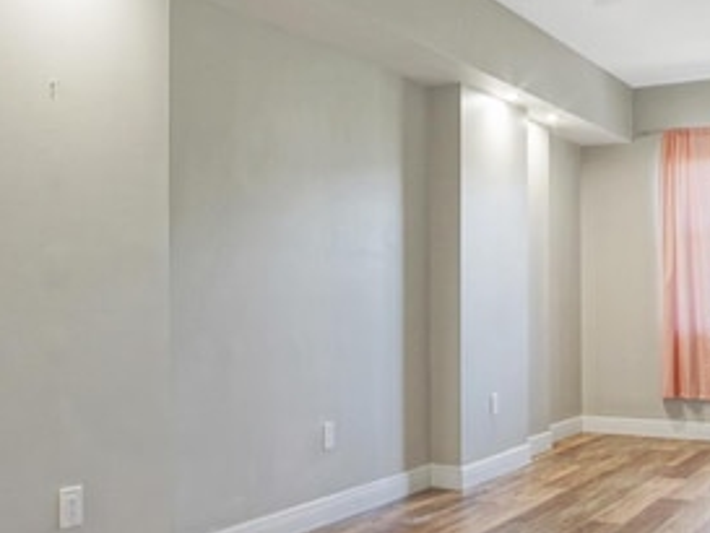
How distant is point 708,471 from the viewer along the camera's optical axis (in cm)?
536

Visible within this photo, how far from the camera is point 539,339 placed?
6276mm

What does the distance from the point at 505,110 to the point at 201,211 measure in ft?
8.07

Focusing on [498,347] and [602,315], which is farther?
[602,315]

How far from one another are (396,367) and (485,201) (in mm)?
1122

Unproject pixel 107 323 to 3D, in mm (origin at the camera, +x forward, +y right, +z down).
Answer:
(3090, -785, 187)

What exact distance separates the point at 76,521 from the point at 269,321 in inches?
53.0

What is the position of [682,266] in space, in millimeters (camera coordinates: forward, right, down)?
(6548, 2394, 0)

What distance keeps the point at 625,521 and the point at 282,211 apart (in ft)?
7.07

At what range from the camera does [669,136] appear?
666 cm

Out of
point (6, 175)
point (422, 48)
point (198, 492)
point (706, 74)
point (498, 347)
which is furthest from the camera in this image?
point (706, 74)

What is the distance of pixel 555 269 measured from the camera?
6.65m

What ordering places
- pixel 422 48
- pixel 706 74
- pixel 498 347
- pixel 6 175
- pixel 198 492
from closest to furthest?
pixel 6 175 → pixel 198 492 → pixel 422 48 → pixel 498 347 → pixel 706 74

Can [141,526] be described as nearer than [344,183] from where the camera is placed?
Yes

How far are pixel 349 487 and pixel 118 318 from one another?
185cm

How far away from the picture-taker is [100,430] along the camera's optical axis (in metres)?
3.06

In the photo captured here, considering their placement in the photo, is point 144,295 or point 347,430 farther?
point 347,430

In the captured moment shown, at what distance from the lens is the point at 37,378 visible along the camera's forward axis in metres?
2.87

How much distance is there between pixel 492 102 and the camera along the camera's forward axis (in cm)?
541

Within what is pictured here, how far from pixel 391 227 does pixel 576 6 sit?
1.58 m

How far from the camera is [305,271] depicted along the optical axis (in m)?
4.30

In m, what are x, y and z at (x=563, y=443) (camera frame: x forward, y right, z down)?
(6.54, 1.51, 1.28)

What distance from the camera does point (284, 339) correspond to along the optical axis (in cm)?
417
